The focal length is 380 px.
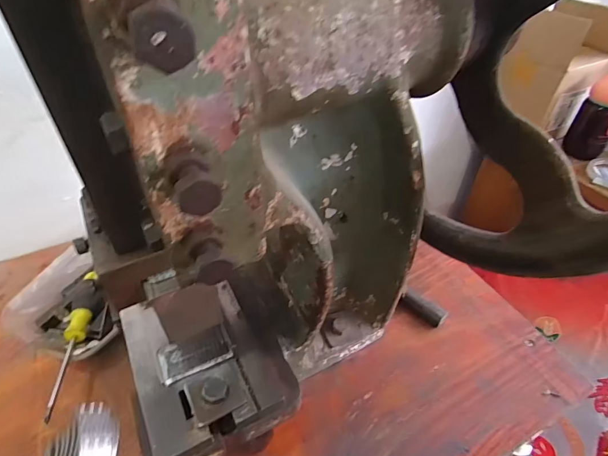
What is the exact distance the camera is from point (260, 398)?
0.30 metres

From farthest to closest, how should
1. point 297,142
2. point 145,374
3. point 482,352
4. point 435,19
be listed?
point 482,352 → point 145,374 → point 297,142 → point 435,19

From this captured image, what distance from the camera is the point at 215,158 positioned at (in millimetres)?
166

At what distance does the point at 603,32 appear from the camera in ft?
2.32

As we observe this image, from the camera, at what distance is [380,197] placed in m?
0.38

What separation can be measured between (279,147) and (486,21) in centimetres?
17.1

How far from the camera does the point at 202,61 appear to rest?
0.14m

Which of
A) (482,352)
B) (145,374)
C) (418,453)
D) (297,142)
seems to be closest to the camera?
(297,142)

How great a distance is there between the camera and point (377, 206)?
38.9cm

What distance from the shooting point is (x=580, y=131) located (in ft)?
2.35

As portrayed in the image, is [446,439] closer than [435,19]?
No

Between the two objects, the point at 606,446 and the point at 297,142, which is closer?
the point at 297,142

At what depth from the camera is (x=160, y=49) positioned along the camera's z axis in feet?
0.35

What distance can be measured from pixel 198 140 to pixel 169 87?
0.080ft

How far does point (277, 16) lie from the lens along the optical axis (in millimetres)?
200

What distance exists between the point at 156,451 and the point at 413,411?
253mm

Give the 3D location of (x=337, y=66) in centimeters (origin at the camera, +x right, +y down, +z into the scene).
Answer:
(1.9, -9.4, 22.3)

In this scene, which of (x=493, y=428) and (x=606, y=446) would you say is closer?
(x=493, y=428)

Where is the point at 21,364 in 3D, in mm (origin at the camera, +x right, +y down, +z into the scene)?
(-316, 153, 422)

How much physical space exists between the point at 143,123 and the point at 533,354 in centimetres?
48.2

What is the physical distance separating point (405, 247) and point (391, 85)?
0.18 m

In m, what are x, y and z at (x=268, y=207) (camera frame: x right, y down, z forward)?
(-0.022, -0.012, 0.228)

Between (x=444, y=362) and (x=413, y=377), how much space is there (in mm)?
42
